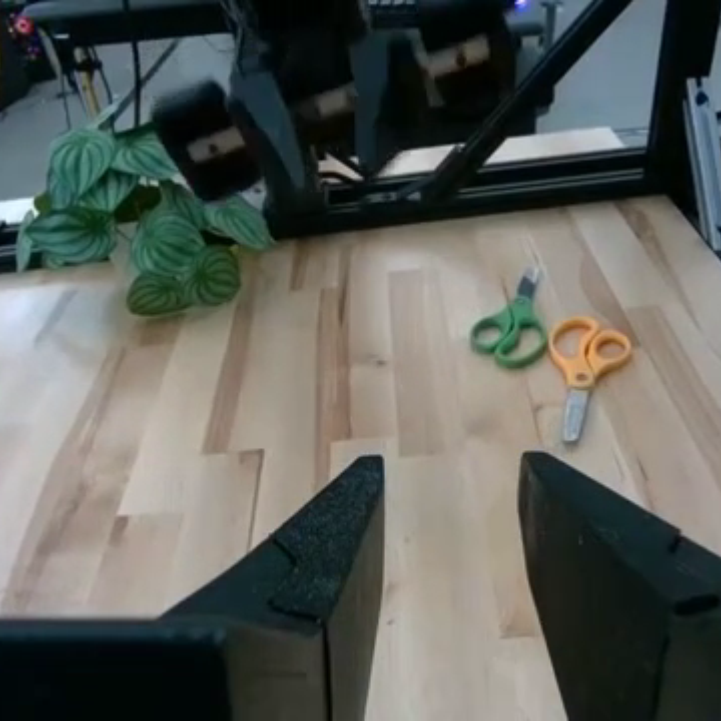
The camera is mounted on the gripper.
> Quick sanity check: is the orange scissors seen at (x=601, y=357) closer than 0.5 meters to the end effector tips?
yes
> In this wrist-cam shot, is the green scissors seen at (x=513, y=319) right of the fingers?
yes
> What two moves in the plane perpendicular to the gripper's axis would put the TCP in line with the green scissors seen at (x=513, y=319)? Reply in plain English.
To line the gripper up with the green scissors seen at (x=513, y=319) in its own frame, it should move 0.080 meters right and 0.078 meters down.
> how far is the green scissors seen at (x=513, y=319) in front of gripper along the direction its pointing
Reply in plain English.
Along where the gripper points, the separation between its tips and the green scissors seen at (x=513, y=319) is 0.376 meters.
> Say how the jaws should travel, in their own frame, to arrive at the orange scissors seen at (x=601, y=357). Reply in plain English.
In the end effector's own frame, reaching the orange scissors seen at (x=601, y=357) takes a move of 0.134 meters right, 0.093 meters down and 0.331 meters forward.
